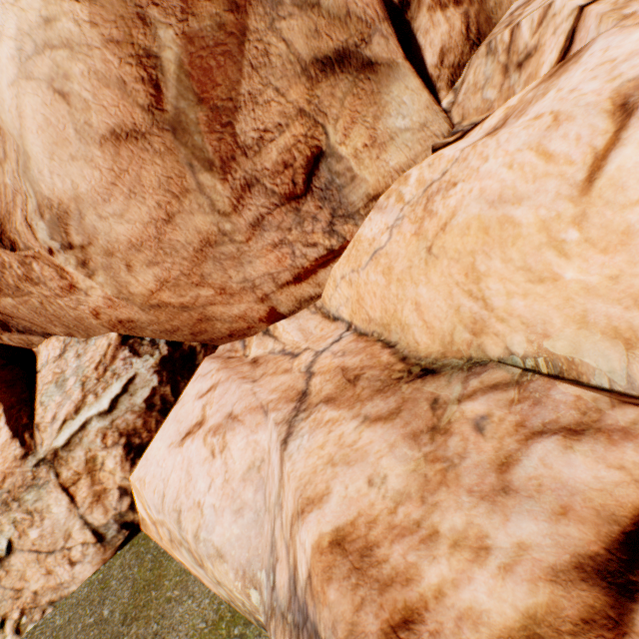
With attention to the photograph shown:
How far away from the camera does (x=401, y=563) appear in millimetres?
2078

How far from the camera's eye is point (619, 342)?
2.65 meters

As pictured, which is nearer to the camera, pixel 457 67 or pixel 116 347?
pixel 116 347

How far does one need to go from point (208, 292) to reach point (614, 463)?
6.25 m

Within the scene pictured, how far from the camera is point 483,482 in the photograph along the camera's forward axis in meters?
2.24

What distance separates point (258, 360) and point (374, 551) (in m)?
5.06

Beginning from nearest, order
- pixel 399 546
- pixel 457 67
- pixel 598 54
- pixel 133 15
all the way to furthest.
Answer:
pixel 399 546 → pixel 598 54 → pixel 133 15 → pixel 457 67

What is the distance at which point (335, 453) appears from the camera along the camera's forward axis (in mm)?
3352

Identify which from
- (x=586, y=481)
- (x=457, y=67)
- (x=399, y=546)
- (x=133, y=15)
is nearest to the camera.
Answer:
(x=586, y=481)

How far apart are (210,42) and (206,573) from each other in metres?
8.25

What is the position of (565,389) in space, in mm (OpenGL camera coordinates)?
(1998, -571, -2594)

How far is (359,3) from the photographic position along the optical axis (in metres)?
5.86

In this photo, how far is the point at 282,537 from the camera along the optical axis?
329cm

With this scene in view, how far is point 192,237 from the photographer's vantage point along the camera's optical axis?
5.64 metres

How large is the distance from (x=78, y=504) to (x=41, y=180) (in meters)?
5.99

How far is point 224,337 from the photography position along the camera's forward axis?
7801 millimetres

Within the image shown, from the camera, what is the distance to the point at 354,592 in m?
2.07

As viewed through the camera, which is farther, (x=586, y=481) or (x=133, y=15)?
(x=133, y=15)

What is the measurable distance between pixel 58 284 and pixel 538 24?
8.95 metres

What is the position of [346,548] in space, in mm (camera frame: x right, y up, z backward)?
(203, -1694, -2361)

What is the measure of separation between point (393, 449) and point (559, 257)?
2.44m

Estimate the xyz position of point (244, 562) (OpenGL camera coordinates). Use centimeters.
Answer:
(-96, -309, -407)

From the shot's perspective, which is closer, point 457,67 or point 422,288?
point 422,288
